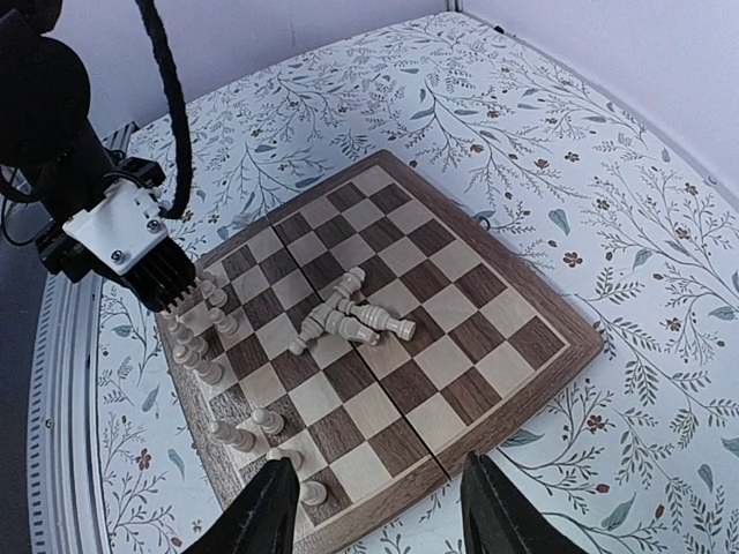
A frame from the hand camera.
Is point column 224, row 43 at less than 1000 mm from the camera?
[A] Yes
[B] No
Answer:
A
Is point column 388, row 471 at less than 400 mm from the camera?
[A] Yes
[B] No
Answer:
A
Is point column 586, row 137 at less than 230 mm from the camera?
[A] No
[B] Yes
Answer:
A
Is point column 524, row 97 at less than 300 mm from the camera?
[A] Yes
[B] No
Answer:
B
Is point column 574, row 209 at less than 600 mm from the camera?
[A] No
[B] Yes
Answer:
B
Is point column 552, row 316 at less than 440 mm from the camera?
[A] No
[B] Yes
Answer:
B
